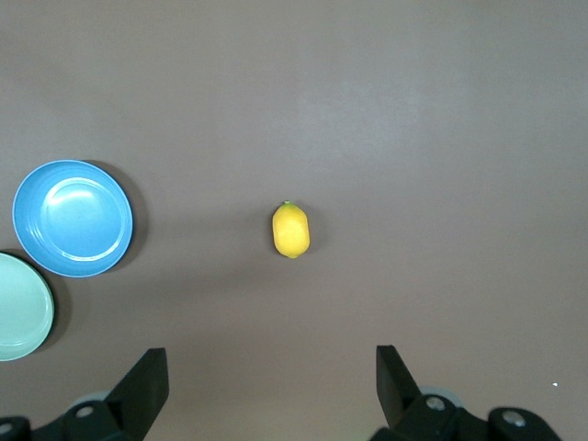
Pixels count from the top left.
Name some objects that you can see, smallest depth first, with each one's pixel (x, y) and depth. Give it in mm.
yellow lemon: [290, 227], 546 mm
blue plate: [73, 218], 598 mm
mint green plate: [27, 308], 625 mm

